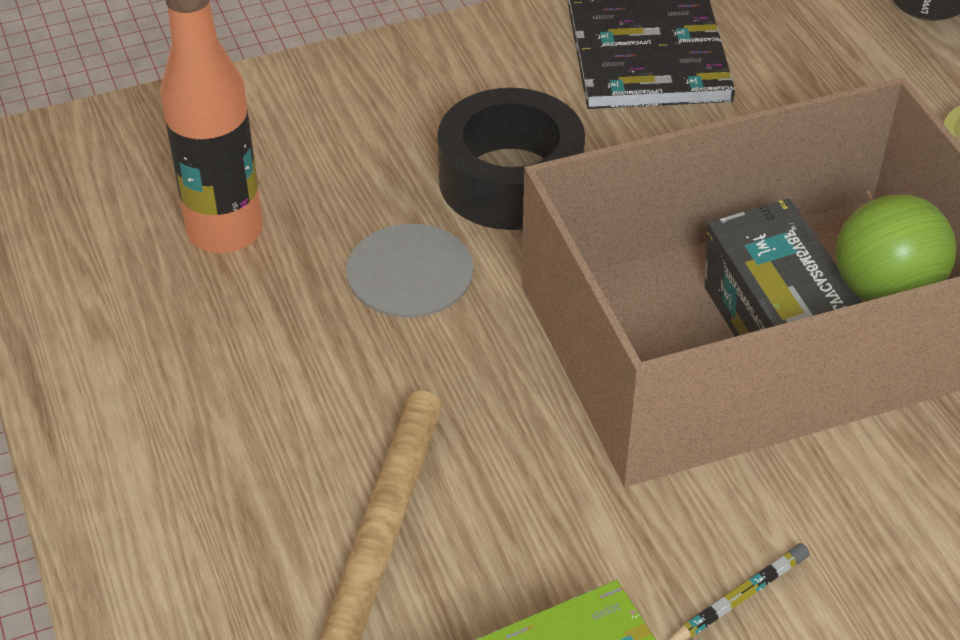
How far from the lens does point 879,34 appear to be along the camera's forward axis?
1.43 m

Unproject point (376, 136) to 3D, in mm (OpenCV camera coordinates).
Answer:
(-86, -152, 1335)

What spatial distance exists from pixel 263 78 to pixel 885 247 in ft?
1.90

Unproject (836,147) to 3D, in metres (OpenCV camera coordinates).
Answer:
(0.269, -0.130, 1.219)

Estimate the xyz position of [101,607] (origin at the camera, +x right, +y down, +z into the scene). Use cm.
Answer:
(-24.0, 18.2, 102.6)

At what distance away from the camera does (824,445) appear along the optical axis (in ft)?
3.65

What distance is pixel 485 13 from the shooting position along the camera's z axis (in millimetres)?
1450

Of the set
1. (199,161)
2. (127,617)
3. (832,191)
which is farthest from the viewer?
(832,191)

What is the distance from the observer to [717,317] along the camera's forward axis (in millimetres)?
1192

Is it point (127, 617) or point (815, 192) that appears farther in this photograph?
point (815, 192)

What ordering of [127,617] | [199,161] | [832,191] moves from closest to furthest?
[127,617] < [199,161] < [832,191]

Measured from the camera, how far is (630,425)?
104.2 cm

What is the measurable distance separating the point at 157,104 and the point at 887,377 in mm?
648

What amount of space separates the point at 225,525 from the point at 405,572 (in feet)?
0.41

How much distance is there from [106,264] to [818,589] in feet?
1.91

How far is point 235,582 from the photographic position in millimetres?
1038

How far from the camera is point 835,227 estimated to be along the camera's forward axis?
1.26m

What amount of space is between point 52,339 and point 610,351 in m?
0.42

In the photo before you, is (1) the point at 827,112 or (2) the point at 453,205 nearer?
(1) the point at 827,112

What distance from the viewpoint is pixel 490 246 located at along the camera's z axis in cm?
124.7

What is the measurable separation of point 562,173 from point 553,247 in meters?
0.06

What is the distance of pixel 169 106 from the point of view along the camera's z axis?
1147mm

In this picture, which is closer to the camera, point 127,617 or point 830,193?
point 127,617
